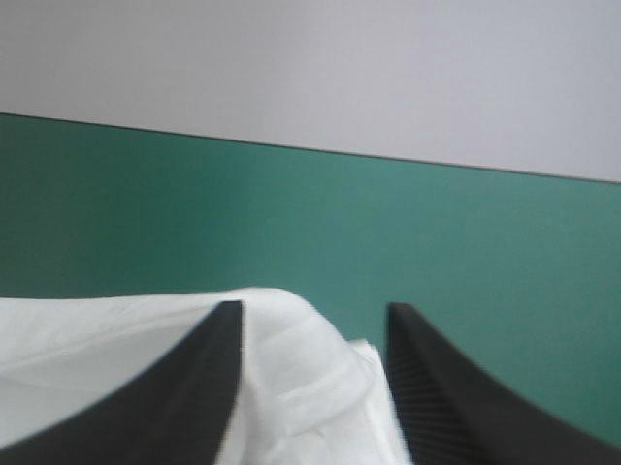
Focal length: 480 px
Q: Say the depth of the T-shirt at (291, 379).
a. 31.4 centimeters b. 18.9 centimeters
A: a
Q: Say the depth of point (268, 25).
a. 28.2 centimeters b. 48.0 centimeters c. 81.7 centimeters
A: b
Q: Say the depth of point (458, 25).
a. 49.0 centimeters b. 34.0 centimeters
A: a
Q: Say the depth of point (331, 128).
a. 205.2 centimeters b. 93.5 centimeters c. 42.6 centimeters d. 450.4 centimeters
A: c
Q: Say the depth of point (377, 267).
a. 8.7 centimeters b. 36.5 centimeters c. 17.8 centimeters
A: b
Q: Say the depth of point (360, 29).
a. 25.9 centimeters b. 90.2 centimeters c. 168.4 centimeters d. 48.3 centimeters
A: d
